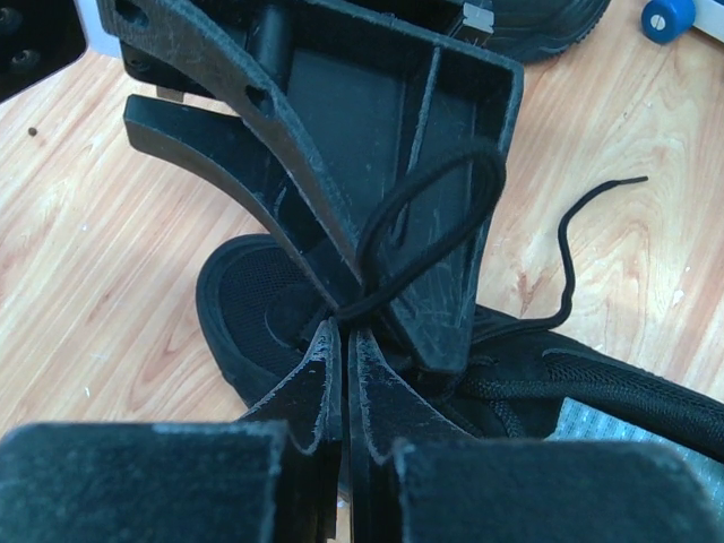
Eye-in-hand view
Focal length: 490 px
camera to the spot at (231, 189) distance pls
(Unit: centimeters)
It's roughly 15.9 centimeters from the lens.
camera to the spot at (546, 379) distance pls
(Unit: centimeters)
It's roughly 14.5 centimeters from the lens.
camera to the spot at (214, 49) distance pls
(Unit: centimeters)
It's roughly 10.4 centimeters from the lens.
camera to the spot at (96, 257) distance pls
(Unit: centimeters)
It's roughly 34.0 centimeters from the lens.
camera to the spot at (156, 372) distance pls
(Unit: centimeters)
It's roughly 29.1 centimeters from the lens.
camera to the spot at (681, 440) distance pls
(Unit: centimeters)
It's roughly 14.6 centimeters from the lens.
